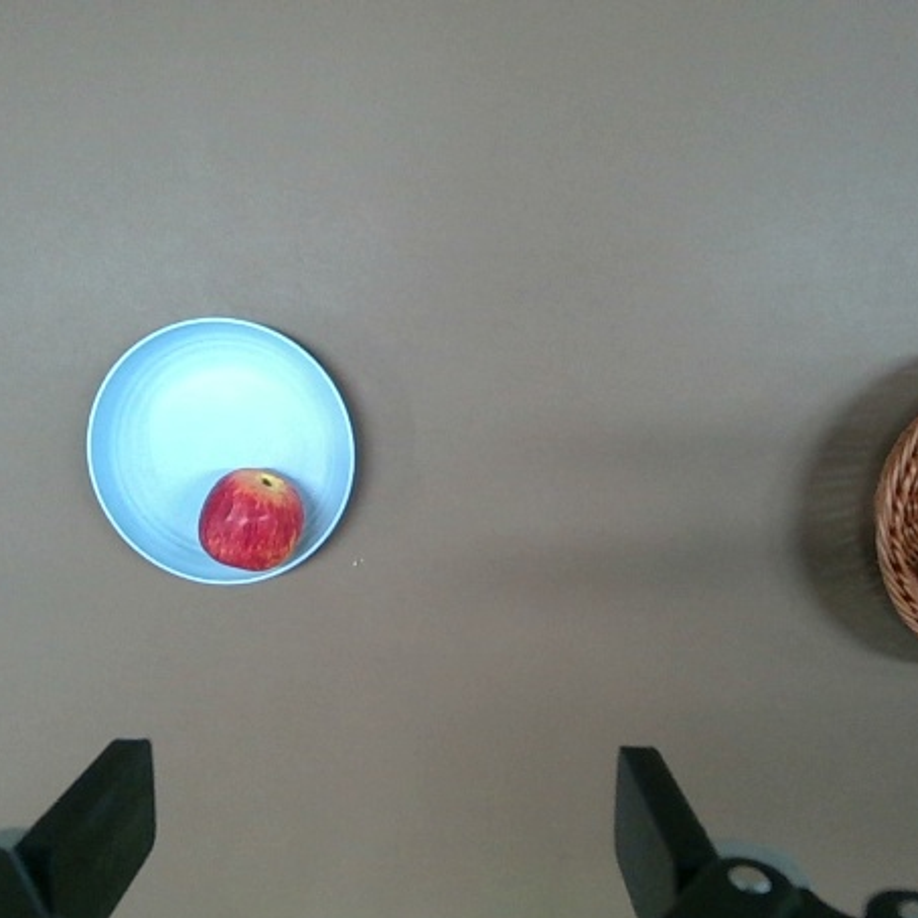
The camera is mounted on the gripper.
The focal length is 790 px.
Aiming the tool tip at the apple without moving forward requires 0.118 metres to the left and 0.014 metres up.
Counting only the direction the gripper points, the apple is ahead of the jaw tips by 0.386 metres.
